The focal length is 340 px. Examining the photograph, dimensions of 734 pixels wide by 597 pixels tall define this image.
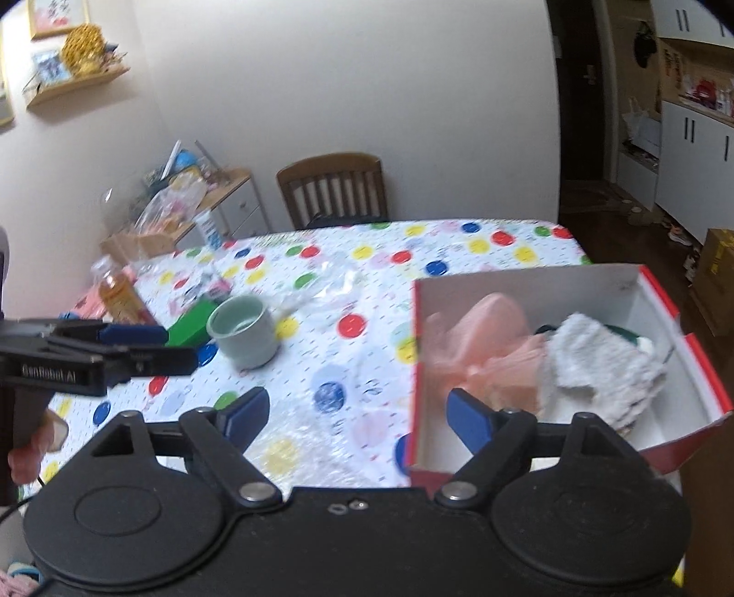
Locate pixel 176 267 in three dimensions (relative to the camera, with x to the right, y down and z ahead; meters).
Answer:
(-0.472, -0.117, 0.784)

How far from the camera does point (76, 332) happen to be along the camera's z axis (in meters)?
0.191

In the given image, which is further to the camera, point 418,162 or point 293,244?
point 418,162

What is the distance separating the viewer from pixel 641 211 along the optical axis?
178.8cm

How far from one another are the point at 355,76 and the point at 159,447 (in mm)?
1319

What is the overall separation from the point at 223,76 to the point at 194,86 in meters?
0.148

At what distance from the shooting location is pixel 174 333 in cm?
50.8

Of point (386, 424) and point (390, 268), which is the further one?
point (390, 268)

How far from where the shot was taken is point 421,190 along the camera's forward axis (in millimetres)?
1297

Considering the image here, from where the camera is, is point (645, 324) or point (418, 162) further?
point (418, 162)

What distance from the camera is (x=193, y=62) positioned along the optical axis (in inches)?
39.72

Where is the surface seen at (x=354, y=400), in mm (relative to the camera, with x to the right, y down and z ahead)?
(-7, 99, 380)

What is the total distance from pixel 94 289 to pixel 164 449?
3.546ft

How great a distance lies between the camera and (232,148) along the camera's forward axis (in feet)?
4.156

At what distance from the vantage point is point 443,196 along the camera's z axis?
1.298 metres

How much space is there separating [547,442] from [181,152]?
159.9 cm

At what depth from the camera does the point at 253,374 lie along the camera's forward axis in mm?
443

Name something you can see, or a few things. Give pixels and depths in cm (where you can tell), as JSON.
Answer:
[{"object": "white towel", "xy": [606, 363], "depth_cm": 27.4}, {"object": "green sponge-like block", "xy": [188, 326], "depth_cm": 51.6}, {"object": "pale green cup", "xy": [243, 331]}, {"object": "pink frilly cloth", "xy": [482, 331], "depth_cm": 28.5}, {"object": "bottle", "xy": [117, 290], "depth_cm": 46.1}]
